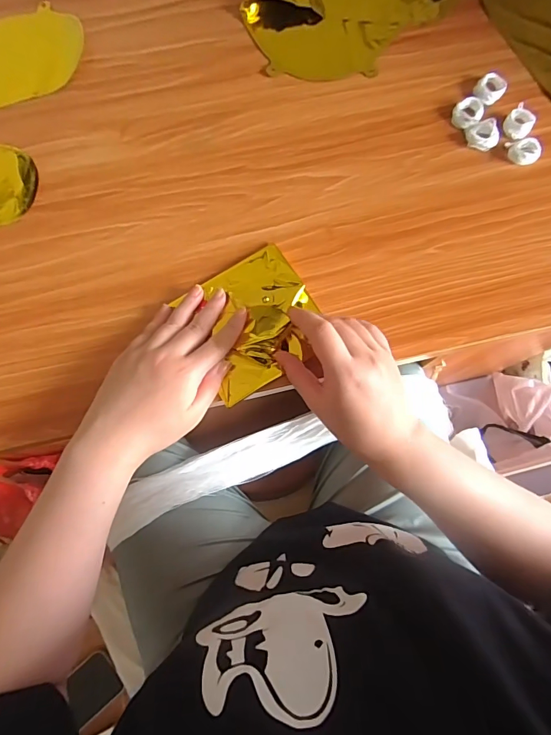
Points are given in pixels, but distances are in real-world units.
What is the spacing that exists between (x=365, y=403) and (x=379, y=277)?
0.149 meters

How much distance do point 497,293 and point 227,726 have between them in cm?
40.2

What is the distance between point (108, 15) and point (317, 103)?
257mm

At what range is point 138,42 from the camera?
0.462 m

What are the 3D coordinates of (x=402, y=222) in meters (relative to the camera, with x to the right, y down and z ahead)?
(0.127, -0.144, 0.417)

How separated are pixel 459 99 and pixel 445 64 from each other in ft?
0.170

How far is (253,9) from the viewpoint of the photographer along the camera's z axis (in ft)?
1.553

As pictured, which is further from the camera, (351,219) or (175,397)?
(351,219)

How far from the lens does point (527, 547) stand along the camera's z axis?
338mm

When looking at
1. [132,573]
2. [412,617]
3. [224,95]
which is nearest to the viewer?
[412,617]

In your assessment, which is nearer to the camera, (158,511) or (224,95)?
(224,95)

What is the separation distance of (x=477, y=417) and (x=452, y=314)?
24.44 inches

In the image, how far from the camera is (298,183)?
42.8cm

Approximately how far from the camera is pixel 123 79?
0.453 metres

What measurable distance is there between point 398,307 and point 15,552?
1.275 feet

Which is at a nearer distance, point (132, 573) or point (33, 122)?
point (33, 122)

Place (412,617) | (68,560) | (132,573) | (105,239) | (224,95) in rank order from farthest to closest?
(132,573), (224,95), (105,239), (68,560), (412,617)

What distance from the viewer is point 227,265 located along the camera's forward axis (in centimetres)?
40.3

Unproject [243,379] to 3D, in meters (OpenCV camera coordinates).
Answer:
(-0.029, 0.011, 0.380)

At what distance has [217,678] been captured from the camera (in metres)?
0.255

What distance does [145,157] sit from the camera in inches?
17.20

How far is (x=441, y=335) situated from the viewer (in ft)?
1.289

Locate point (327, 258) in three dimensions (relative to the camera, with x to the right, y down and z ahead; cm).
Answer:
(5.2, -10.7, 40.9)
